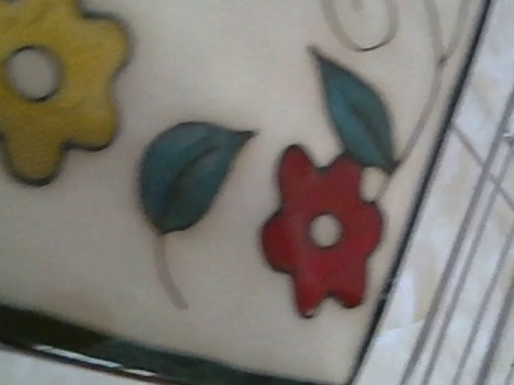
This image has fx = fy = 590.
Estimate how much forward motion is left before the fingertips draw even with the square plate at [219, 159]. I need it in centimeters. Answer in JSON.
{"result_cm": 4.0}
